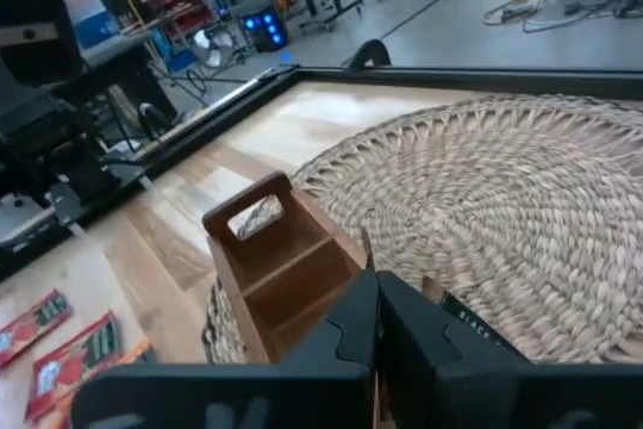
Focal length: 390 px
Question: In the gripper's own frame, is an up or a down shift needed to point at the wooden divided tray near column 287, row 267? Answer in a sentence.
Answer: The gripper should go down.

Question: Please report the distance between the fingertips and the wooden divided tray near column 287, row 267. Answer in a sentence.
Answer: It measures 0.125 m.

